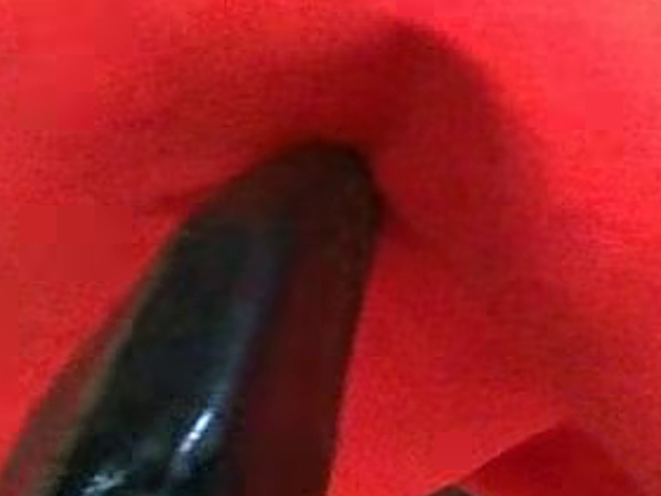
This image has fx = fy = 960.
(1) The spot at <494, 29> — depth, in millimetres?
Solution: 73
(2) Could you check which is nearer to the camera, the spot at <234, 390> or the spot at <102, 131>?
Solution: spot at <234, 390>
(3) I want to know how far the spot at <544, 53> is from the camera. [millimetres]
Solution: 72
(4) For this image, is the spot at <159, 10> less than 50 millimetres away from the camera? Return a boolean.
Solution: False
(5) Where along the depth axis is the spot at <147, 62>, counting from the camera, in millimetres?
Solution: 93
